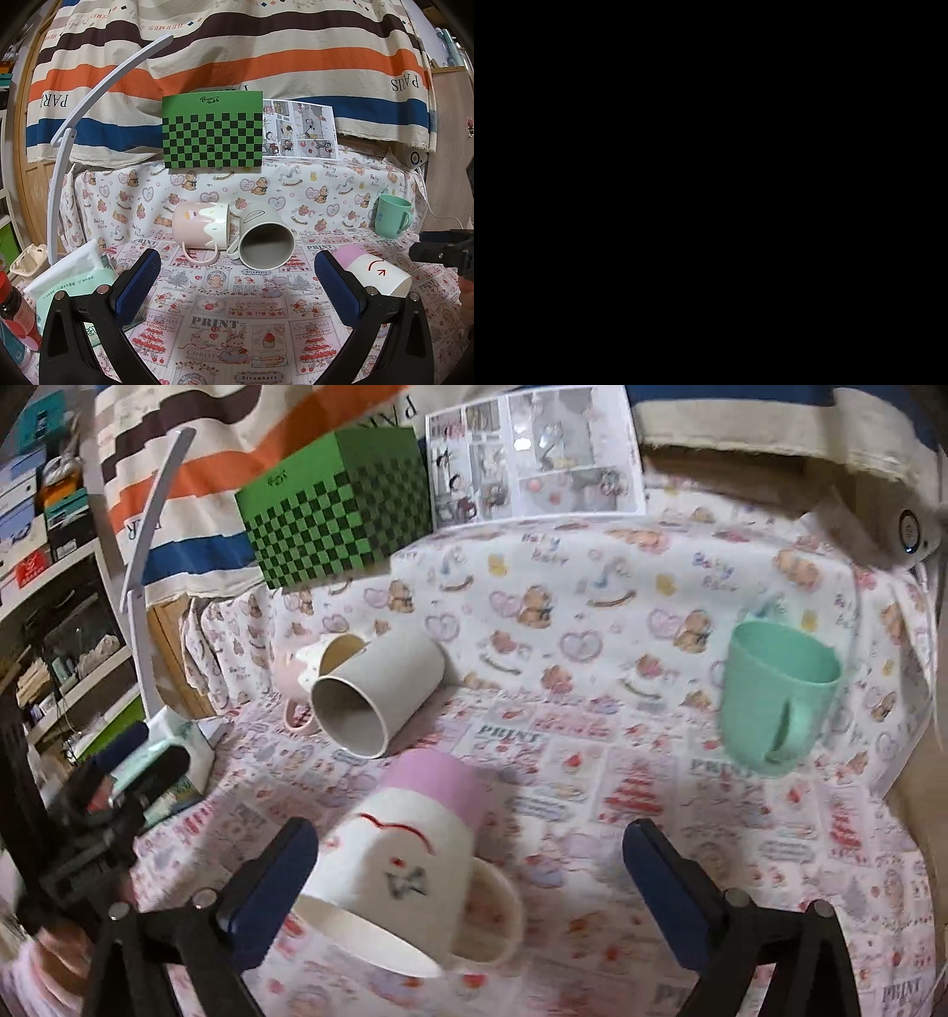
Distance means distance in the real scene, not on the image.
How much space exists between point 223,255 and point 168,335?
0.170 meters

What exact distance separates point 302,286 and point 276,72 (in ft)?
1.548

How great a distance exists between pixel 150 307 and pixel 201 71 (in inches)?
17.07

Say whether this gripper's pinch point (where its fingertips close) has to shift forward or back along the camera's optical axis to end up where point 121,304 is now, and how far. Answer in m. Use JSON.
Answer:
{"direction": "back", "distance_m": 0.074}

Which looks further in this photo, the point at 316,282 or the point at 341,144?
the point at 341,144

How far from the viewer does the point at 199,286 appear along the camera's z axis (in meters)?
0.229

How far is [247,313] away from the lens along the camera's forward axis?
0.186 m

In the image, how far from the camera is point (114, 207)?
1.182ft

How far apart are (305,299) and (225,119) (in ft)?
0.966

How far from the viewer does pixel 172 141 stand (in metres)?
0.292

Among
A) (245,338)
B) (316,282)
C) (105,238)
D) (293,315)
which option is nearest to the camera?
(245,338)

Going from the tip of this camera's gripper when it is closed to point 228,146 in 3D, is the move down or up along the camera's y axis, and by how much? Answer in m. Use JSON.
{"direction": "up", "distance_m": 0.120}

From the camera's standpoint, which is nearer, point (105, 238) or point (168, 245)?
point (168, 245)

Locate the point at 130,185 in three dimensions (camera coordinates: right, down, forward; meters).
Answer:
(-0.225, -0.026, 0.342)

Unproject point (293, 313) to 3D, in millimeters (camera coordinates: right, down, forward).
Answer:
(69, 139, 180)

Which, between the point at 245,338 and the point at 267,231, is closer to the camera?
the point at 245,338

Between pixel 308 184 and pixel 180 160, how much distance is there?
0.245 m

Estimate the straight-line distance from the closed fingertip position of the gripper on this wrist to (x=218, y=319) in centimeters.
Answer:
11.7

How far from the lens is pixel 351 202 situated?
355 mm

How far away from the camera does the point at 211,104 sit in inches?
10.64

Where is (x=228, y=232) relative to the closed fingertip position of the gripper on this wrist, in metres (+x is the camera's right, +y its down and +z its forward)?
(-0.012, 0.022, 0.167)

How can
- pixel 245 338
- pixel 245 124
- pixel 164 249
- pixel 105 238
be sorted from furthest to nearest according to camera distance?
pixel 105 238, pixel 164 249, pixel 245 124, pixel 245 338

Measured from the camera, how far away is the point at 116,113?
0.300 m

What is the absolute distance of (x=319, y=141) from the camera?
41.7 centimetres

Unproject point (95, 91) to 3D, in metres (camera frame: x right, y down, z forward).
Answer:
(-0.182, -0.138, 0.153)

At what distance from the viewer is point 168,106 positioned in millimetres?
269

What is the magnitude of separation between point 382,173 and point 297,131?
24.0cm
